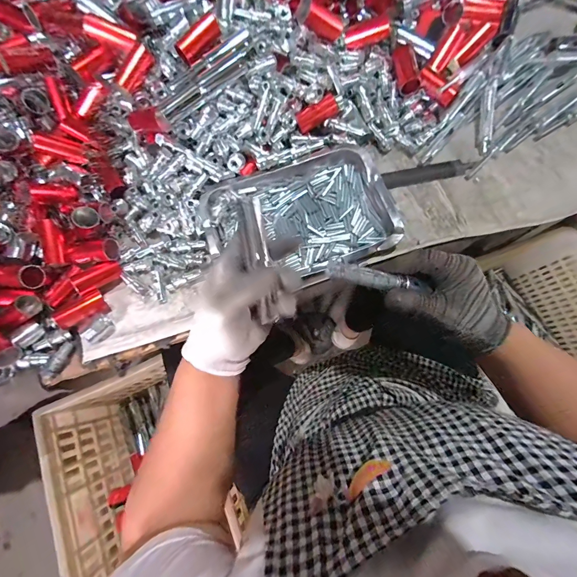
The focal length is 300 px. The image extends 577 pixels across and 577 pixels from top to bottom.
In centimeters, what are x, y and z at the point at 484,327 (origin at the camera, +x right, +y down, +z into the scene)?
(18.7, 3.7, 29.0)

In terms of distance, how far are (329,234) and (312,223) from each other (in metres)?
0.03

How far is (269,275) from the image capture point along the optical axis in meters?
0.30

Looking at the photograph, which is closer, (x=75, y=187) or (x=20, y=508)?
(x=75, y=187)

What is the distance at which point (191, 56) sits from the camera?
0.40 m

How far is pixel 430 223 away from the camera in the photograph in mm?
436

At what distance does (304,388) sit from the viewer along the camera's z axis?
0.52m

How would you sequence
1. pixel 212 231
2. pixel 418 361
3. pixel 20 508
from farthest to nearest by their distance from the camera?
1. pixel 20 508
2. pixel 418 361
3. pixel 212 231

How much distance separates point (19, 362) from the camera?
15.71 inches

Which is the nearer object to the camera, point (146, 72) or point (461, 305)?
point (461, 305)

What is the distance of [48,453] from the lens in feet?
2.19

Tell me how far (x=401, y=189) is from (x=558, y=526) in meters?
0.40

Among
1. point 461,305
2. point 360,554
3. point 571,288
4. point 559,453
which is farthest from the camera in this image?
point 571,288

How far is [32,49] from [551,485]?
2.387 feet

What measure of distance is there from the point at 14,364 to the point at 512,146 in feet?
2.49

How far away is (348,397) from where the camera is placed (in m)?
0.43

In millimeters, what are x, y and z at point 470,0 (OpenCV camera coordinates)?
(306, -484, 511)

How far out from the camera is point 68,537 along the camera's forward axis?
0.64 metres

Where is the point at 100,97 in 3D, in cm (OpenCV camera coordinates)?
(-26.1, -26.6, 42.2)

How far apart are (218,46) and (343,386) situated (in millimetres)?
505

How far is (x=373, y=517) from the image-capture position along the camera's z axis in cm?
20.1

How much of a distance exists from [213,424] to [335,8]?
24.24 inches
